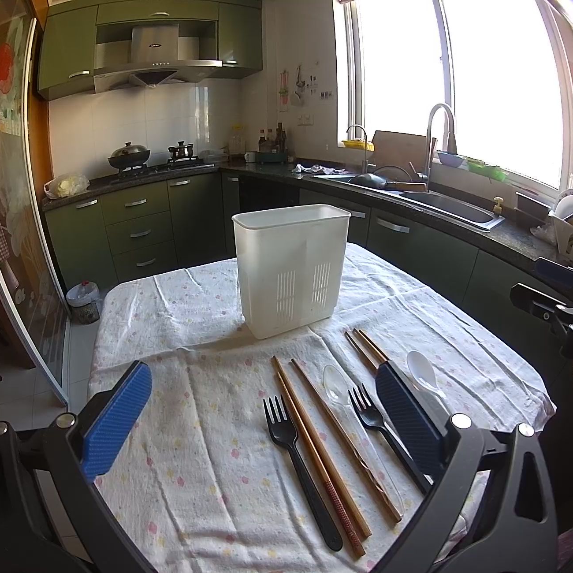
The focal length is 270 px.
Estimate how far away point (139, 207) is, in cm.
164.1
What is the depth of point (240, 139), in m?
2.25
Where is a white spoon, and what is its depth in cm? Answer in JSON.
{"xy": [420, 376], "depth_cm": 28.4}
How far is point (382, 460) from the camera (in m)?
0.20
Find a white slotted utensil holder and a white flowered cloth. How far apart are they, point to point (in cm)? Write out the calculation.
White slotted utensil holder: at (291, 268), depth ≈ 32.6 cm
White flowered cloth: at (186, 414), depth ≈ 25.9 cm
Offset in the image plane ≈ 19.6 cm
Depth offset = 32.6 - 25.9 = 6.7 cm
Straight-line distance = √(offset in the image plane² + depth offset²) = √(19.6² + 6.7²) = 20.7 cm
